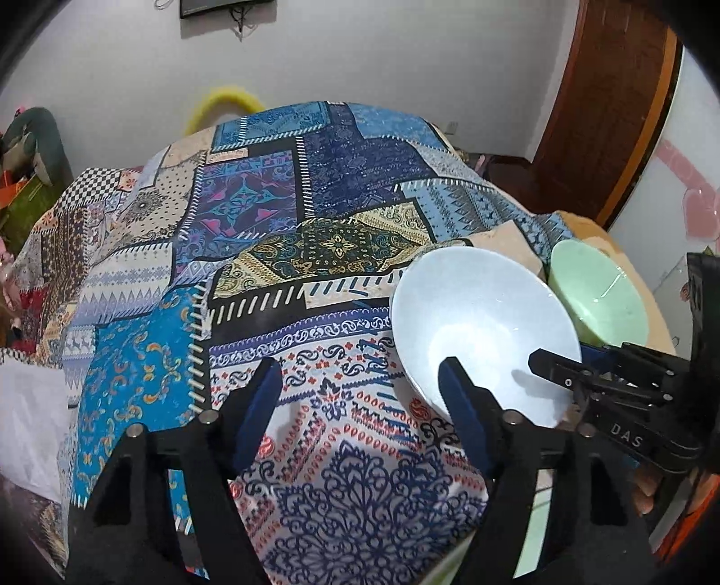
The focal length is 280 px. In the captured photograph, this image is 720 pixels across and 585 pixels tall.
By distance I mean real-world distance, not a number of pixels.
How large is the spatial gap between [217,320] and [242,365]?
0.048 meters

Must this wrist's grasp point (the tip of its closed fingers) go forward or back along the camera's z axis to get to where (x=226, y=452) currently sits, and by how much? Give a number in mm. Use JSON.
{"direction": "back", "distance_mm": 69}

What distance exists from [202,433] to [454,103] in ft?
5.910

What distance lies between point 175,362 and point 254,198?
0.304m

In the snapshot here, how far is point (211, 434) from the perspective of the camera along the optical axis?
6.5 centimetres

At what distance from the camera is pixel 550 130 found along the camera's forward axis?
4.689ft

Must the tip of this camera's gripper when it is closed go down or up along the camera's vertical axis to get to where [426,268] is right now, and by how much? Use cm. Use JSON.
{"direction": "up", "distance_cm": 5.0}

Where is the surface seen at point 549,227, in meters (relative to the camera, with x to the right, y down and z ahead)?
(0.234, -0.079, 0.280)

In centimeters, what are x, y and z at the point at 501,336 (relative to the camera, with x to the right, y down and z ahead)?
(11.2, 3.7, 19.9)

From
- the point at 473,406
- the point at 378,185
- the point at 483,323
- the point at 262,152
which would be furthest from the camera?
the point at 262,152

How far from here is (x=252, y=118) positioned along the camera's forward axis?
49.8 cm

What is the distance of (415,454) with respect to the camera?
143 millimetres

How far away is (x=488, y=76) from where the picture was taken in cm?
117.1

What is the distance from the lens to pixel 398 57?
39.50 inches

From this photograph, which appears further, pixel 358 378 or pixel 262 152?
pixel 262 152

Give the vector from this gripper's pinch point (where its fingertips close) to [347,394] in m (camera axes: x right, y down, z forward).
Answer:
(-0.008, 0.031, 0.036)

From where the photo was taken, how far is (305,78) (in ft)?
3.220

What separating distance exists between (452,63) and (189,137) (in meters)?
1.396

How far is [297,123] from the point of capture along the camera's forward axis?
493 millimetres

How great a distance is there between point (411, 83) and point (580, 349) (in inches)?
59.75

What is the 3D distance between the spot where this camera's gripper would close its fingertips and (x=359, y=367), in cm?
5.0

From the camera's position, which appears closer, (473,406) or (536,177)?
(473,406)

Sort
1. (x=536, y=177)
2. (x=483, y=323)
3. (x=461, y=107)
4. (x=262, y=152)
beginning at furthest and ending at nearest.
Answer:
(x=536, y=177) → (x=461, y=107) → (x=262, y=152) → (x=483, y=323)

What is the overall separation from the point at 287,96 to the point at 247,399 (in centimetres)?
136.7

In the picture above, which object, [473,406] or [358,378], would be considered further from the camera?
[358,378]

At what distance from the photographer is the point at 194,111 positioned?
34.93 inches

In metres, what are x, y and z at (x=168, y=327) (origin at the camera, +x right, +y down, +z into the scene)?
(-0.167, 0.032, 0.196)
